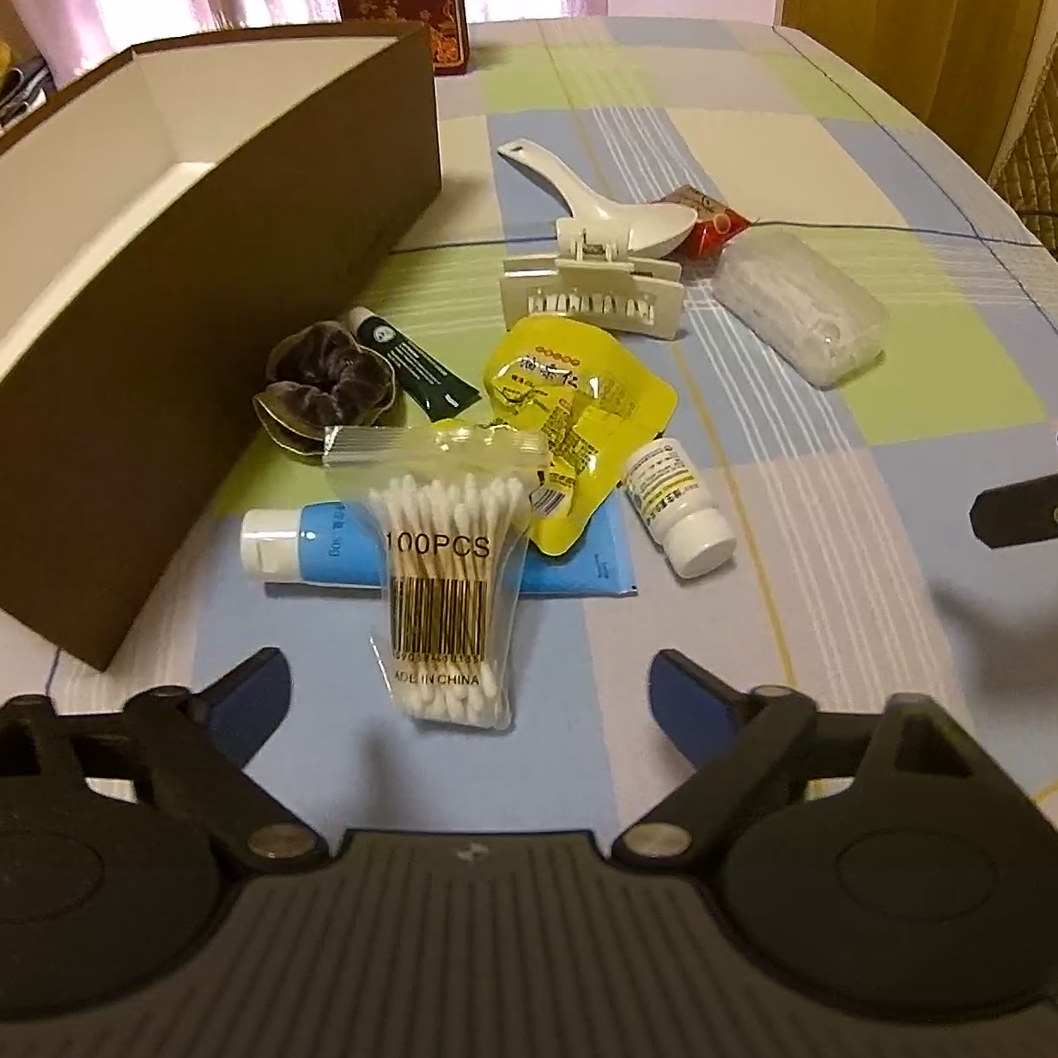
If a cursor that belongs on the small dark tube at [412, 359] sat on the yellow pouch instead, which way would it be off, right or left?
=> right
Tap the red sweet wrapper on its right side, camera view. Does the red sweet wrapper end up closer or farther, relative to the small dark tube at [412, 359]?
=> closer
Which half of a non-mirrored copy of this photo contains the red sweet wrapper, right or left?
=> right
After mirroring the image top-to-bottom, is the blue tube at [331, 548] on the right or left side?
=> left
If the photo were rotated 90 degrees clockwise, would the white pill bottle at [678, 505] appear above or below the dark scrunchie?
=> below
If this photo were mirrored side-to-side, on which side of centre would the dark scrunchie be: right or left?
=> right
